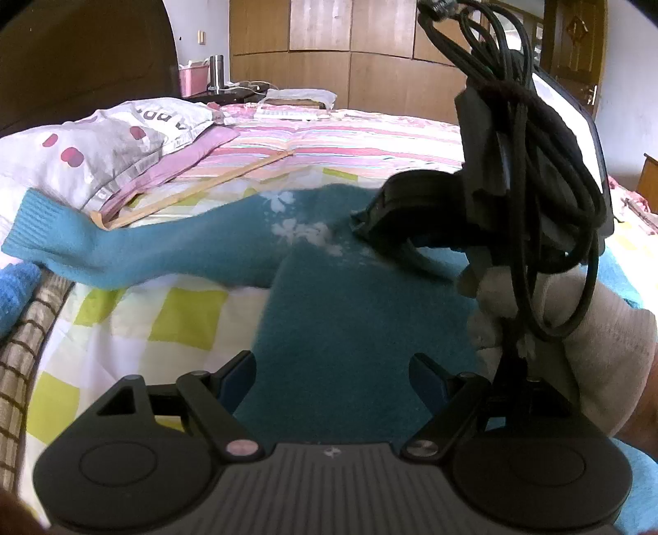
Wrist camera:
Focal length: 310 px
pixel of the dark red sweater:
No dark red sweater visible.
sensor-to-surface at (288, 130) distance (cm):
74
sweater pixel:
(362, 320)
